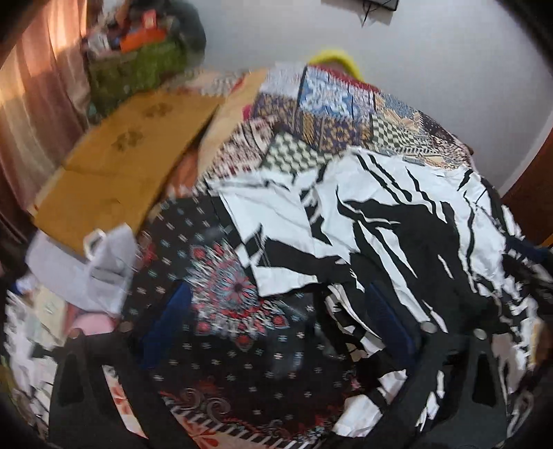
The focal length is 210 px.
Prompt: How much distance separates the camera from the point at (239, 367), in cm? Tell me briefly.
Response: It's roughly 14.8 centimetres from the lens.

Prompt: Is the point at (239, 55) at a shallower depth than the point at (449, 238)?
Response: No

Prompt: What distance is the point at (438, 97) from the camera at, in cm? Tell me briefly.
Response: Roughly 96.9 centimetres from the viewpoint.

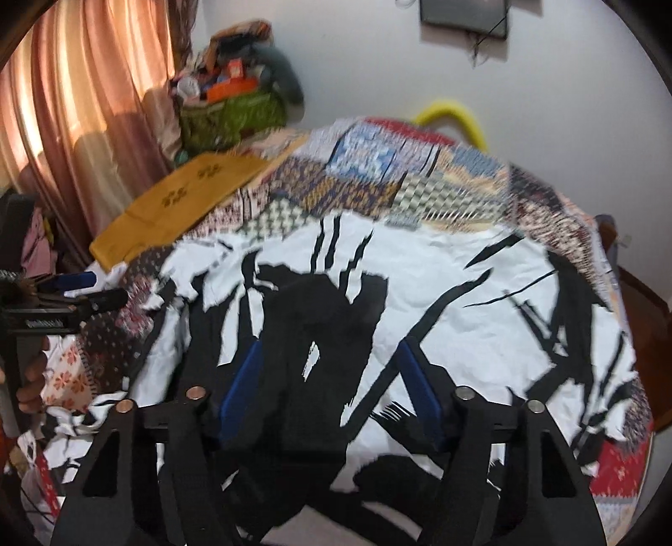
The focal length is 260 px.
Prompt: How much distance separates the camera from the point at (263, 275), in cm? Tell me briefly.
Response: It's roughly 28.3 centimetres from the lens.

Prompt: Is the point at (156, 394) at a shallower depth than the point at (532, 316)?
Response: Yes

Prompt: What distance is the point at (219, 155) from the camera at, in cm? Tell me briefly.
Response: Roughly 73.8 centimetres from the viewpoint.

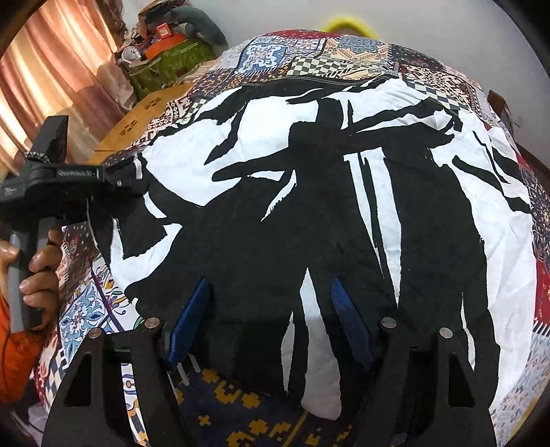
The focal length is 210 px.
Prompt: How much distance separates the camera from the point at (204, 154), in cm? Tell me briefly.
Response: It's roughly 19.0 centimetres from the lens.

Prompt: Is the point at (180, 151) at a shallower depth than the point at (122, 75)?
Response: Yes

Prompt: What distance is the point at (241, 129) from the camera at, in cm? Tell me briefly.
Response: Roughly 18.4 centimetres from the viewpoint.

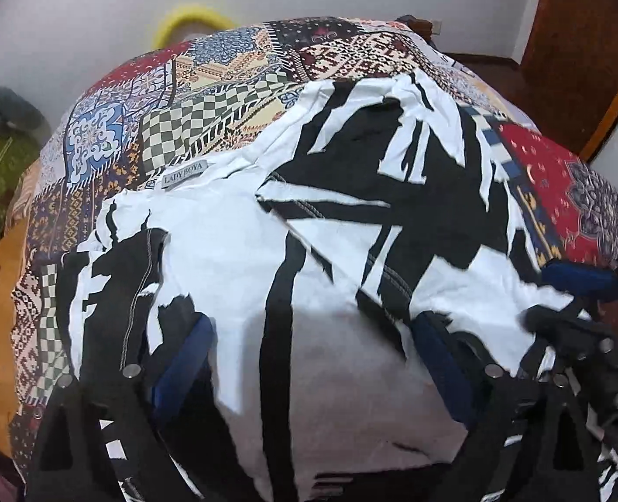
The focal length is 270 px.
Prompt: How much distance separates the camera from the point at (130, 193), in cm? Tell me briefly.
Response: It's roughly 22.6 centimetres from the lens.

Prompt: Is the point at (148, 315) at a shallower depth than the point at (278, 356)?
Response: No

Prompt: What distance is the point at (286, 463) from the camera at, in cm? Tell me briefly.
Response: Roughly 8.8 centimetres from the viewpoint.

